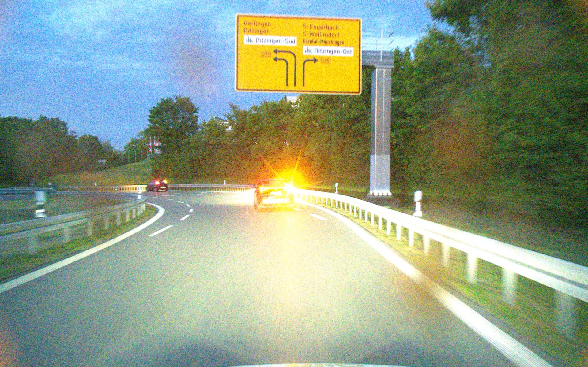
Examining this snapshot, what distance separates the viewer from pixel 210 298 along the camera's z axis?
21.2 feet

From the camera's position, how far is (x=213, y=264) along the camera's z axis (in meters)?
9.23

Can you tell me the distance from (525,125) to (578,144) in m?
2.84

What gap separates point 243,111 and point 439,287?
5590cm

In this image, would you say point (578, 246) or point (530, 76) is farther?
point (530, 76)

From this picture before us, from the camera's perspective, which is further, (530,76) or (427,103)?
(427,103)

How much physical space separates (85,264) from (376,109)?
17548 millimetres

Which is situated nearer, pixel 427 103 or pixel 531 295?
pixel 531 295

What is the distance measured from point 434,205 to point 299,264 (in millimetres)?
14303

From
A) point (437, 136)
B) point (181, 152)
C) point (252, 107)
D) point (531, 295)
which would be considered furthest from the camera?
point (181, 152)

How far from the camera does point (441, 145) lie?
22.9 m

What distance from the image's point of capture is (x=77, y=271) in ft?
28.6

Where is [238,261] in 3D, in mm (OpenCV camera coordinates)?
(-1160, 1477, 9479)

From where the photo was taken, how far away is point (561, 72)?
42.4ft

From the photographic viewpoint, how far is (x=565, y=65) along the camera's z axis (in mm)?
12681

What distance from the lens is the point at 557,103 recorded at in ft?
42.1

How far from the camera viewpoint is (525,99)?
15.3 metres

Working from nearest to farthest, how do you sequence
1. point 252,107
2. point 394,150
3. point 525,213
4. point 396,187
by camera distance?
point 525,213, point 394,150, point 396,187, point 252,107

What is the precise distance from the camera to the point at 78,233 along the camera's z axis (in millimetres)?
15738

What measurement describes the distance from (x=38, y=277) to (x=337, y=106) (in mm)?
31915

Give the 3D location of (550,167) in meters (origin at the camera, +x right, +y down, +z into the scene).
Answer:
(6.85, -0.34, 13.46)

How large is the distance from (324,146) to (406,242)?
2778 cm

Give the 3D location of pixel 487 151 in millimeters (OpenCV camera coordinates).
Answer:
(6646, -969, 17443)
